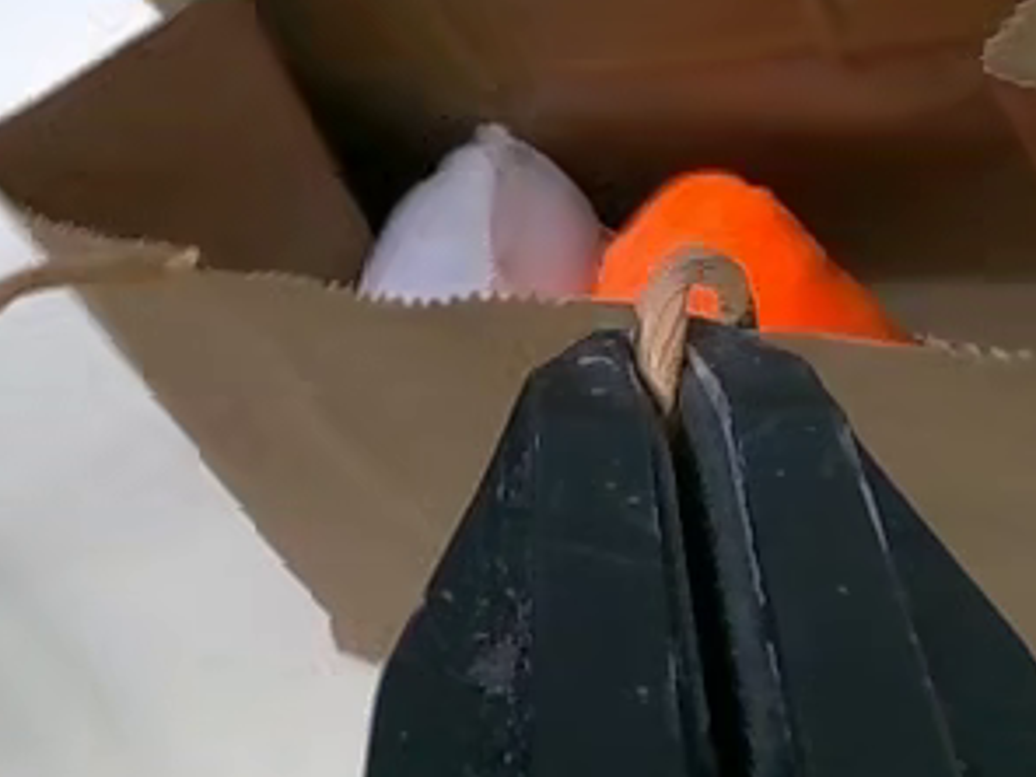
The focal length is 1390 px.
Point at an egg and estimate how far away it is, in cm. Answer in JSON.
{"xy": [484, 222], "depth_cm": 28.7}
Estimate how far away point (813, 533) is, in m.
0.07
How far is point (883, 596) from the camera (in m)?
0.07
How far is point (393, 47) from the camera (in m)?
0.30
